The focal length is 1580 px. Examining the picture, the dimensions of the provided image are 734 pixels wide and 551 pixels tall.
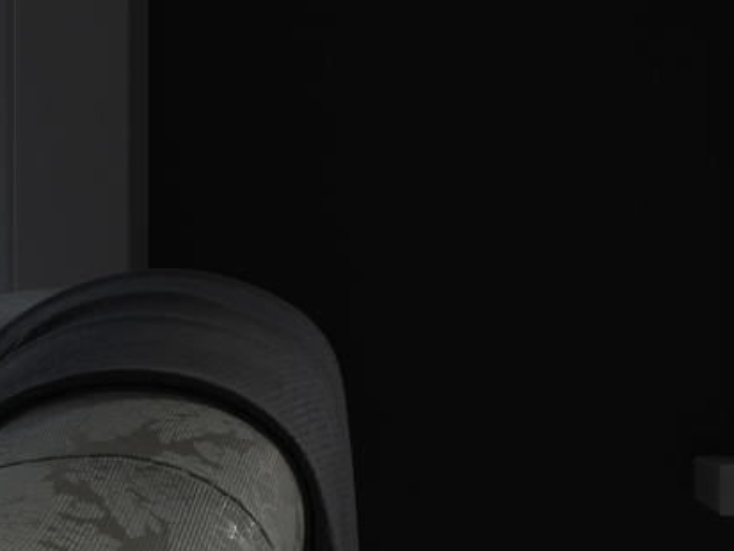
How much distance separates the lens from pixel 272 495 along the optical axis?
1071mm

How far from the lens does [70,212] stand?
2.40 m

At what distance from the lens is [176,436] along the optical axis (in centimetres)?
107

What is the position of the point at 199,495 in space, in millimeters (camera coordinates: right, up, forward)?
(-107, -141, 1001)

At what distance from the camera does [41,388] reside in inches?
46.6

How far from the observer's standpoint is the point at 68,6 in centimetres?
242

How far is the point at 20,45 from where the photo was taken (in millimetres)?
2424

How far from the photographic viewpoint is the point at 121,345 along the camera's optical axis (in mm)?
1245

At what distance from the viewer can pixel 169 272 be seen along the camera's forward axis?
4.95 feet

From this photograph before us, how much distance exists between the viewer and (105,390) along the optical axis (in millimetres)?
1165

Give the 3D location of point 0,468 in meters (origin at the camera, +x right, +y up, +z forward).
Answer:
(-0.24, -0.13, 1.04)

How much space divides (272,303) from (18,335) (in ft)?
0.79

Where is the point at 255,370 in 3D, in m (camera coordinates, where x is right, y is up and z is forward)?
(-0.09, -0.07, 1.22)

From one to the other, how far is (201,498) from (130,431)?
0.33ft
